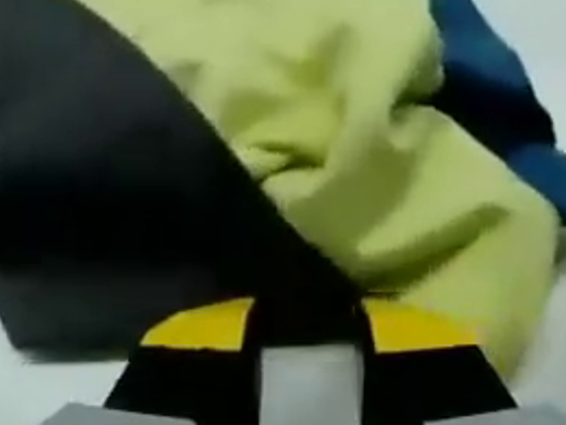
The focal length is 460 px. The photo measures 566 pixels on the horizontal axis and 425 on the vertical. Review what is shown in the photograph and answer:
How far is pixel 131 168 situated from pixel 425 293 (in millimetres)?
84

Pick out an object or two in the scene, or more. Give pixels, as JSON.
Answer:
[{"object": "crumpled garment", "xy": [244, 83]}]

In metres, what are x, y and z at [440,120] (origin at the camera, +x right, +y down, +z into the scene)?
(0.046, -0.025, 0.126)

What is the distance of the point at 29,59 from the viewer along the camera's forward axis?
135 millimetres

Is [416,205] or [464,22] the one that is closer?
[416,205]

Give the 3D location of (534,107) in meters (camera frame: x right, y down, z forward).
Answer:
(0.095, -0.035, 0.152)

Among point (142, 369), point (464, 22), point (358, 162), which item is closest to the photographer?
point (142, 369)

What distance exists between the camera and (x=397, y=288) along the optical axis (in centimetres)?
12.4

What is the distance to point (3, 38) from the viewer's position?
5.52 inches

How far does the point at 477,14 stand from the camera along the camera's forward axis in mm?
179

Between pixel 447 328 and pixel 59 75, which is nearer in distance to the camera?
pixel 447 328

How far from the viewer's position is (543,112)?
0.503 feet

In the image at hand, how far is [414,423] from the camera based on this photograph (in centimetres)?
7.0

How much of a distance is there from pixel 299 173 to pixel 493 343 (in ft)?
0.23

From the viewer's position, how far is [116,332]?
0.399 feet

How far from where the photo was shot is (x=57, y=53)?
13.3cm

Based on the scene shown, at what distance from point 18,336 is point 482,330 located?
0.423ft

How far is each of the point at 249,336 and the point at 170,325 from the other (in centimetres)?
1.8
